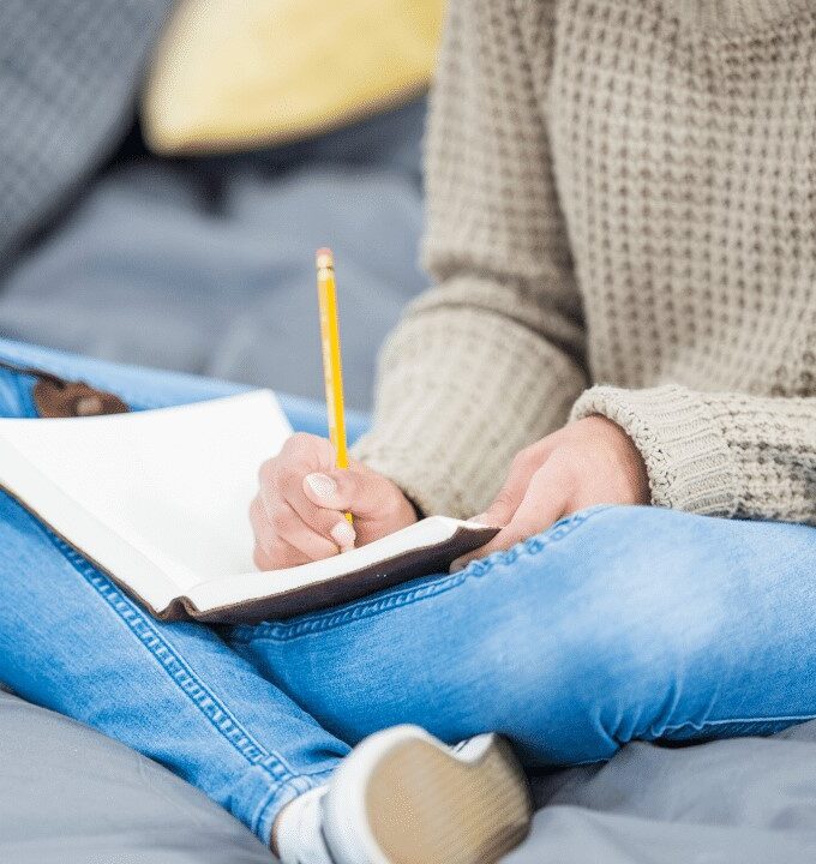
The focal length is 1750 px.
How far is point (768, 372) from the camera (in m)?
1.035
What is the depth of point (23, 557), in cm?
92.9
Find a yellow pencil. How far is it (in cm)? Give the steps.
Location: (333, 357)
Opposite edges: (323, 249), (349, 520)
Apparent span = √((349 - 323)² + (520 - 249)²) = 272 px
Real span ≈ 14.5 cm
Depth = focal length × real span / apparent span = 1750 × 14.5 / 272 = 93.3 cm
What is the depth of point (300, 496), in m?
0.907
